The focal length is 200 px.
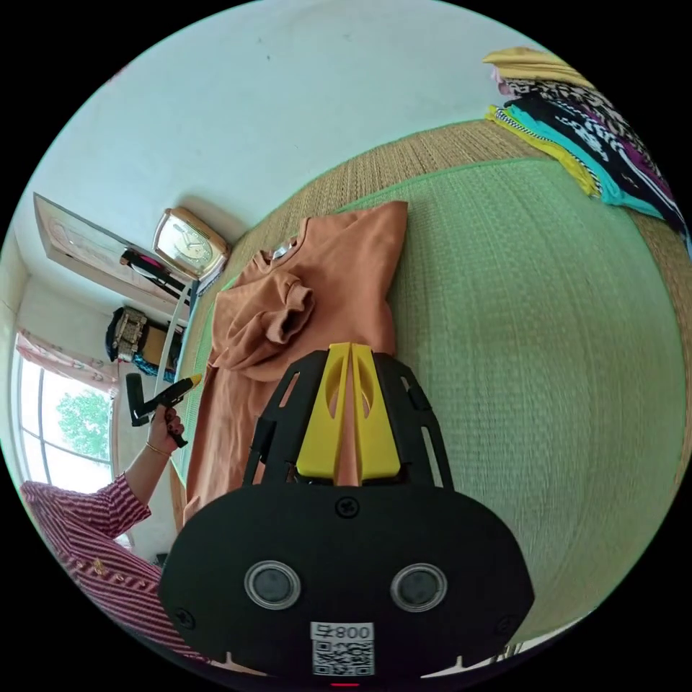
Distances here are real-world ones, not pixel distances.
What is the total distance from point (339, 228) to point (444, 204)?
0.553 ft

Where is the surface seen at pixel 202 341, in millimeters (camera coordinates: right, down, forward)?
(-537, -37, 623)

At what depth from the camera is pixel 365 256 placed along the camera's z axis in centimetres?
24.1

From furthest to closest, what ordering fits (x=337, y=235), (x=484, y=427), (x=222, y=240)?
(x=222, y=240)
(x=337, y=235)
(x=484, y=427)

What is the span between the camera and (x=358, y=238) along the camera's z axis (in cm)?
26.0

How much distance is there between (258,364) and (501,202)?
43.9cm

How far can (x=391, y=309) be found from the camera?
0.756 feet

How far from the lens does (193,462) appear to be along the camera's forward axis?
1.324 feet

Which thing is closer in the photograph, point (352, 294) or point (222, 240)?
point (352, 294)

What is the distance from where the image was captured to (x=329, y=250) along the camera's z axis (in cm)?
29.5

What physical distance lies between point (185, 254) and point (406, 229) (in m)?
1.018

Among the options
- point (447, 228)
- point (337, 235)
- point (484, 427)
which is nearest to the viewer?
point (484, 427)

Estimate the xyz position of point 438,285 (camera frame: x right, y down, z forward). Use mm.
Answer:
(100, -74, 205)

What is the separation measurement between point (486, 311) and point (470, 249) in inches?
3.23

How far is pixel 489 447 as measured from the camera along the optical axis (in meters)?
0.137

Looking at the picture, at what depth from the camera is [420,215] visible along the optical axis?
24.2 cm

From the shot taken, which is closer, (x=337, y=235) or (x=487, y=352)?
(x=487, y=352)

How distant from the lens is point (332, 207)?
0.378m

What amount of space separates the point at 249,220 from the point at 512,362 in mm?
890

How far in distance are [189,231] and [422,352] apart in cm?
95.5

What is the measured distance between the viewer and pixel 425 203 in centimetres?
24.3

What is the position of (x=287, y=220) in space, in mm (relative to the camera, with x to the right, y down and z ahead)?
(-175, -369, 486)

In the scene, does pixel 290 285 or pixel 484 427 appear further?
pixel 290 285
